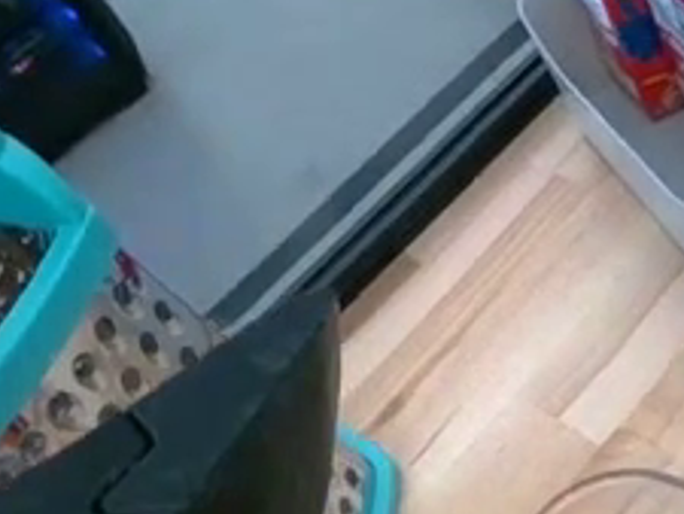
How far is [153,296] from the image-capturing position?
1.048ft

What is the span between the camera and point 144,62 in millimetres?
2611

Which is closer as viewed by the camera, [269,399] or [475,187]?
[269,399]

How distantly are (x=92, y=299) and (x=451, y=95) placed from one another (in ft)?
5.641

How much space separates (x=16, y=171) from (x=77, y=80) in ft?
7.452

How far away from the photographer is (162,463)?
0.229ft

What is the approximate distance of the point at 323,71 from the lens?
2.232 meters

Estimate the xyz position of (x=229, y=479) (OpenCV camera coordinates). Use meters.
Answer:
(-0.008, 0.015, 0.072)

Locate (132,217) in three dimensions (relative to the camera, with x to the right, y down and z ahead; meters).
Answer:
(-0.451, -0.090, 2.192)

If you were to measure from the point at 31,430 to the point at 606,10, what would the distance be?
299mm

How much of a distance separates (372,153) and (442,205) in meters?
1.470

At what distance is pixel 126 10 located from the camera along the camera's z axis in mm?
2860

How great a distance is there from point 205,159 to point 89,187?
0.320m

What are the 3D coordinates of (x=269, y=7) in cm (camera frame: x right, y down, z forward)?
(-18.5, -64.3, 251.8)

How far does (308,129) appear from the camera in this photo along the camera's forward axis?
2.119 metres

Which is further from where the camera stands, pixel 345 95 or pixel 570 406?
pixel 345 95

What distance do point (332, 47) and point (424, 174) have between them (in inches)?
71.81

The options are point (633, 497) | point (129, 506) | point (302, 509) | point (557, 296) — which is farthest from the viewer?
point (557, 296)

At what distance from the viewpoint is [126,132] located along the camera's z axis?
242.8 centimetres

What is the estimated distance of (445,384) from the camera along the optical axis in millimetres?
441

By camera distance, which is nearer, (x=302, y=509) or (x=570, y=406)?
(x=302, y=509)

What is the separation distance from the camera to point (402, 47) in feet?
7.077

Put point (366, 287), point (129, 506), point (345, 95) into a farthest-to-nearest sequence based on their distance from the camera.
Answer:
point (345, 95)
point (366, 287)
point (129, 506)
